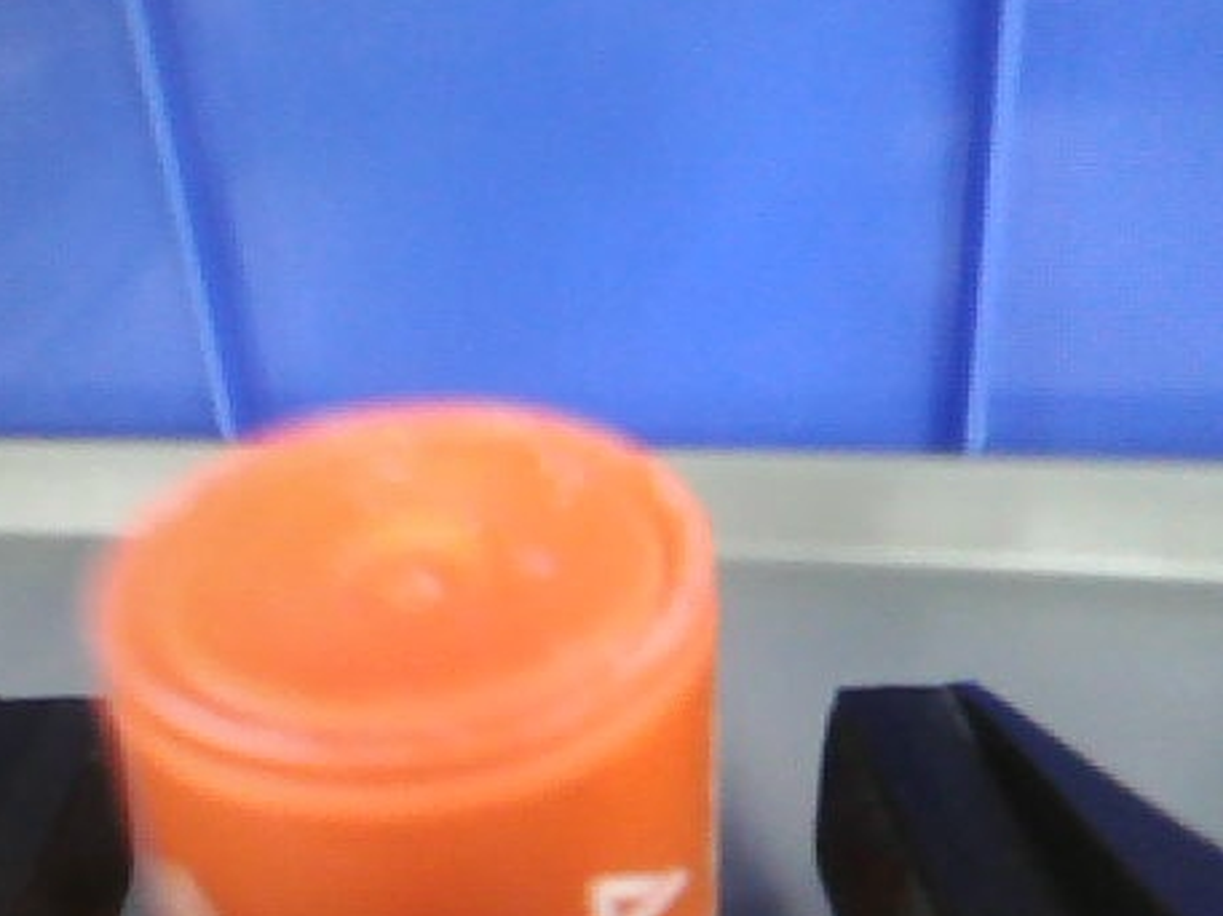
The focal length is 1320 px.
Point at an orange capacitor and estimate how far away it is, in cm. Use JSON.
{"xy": [418, 727], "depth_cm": 8.2}
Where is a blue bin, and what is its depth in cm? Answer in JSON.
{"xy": [536, 87], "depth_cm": 21.9}
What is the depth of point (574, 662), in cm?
8.6
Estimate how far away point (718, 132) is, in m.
0.217
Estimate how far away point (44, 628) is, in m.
0.231
